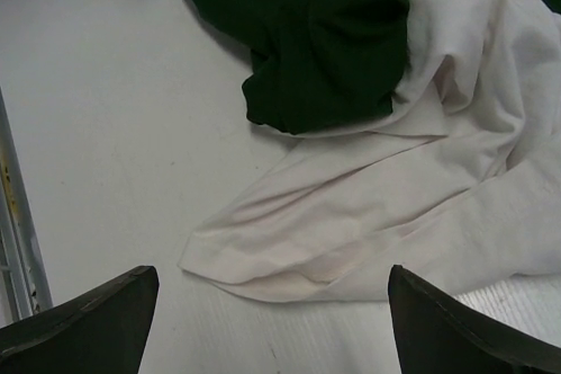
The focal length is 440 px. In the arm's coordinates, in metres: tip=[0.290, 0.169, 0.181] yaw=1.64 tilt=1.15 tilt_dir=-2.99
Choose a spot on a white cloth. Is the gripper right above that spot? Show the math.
White cloth: at (494, 177)
Going straight down, the gripper lands at: (325, 313)
Gap right in the picture ≈ 0.114 m
Gap up in the picture ≈ 0.082 m
Picture right, in the arm's axes = (cos(yaw), sin(yaw)) = (cos(1.64), sin(1.64)) = (-0.069, 0.998)
Picture up, in the arm's axes = (-sin(yaw), cos(yaw)) = (-0.998, -0.069)
Move = gap right × picture right + gap up × picture up = 0.114 × (-0.069, 0.998) + 0.082 × (-0.998, -0.069) = (-0.090, 0.108) m
New position = tip + move = (0.290, 0.169) + (-0.090, 0.108) = (0.200, 0.277) m
Distance to move = √((-0.090)² + 0.108²) = 0.141 m
Lined up (within 0.02 m)? 0.141 ≥ 0.02, so no
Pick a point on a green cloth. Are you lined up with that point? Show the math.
Green cloth: at (324, 32)
Going straight down, the gripper lands at: (325, 313)
Gap right in the picture ≈ 0.011 m
Gap up in the picture ≈ 0.164 m
Picture right, in the arm's axes = (cos(yaw), sin(yaw)) = (cos(1.64), sin(1.64)) = (-0.069, 0.998)
Picture up, in the arm's axes = (-sin(yaw), cos(yaw)) = (-0.998, -0.069)
Move = gap right × picture right + gap up × picture up = 0.011 × (-0.069, 0.998) + 0.164 × (-0.998, -0.069) = (-0.164, 0.000) m
New position = tip + move = (0.290, 0.169) + (-0.164, 0.000) = (0.126, 0.169) m
Distance to move = √((-0.164)² + 0.000²) = 0.164 m
Lined up (within 0.02 m)? 0.164 ≥ 0.02, so no
